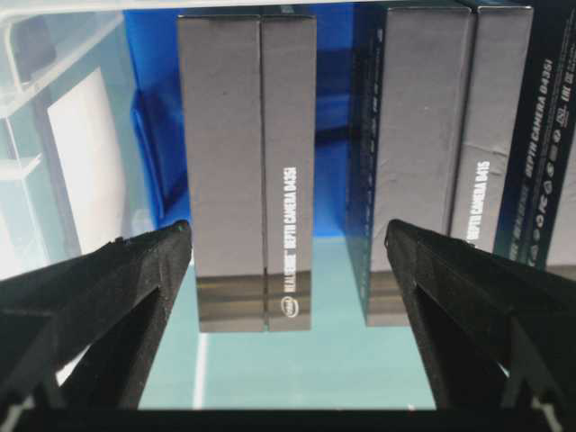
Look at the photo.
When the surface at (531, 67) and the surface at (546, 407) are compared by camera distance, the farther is the surface at (531, 67).
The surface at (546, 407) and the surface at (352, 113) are 22.9 centimeters apart.
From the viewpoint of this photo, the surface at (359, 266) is 27.9 centimeters away.
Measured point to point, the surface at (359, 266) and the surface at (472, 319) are 17.3 centimeters apart.
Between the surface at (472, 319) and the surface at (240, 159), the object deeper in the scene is the surface at (240, 159).
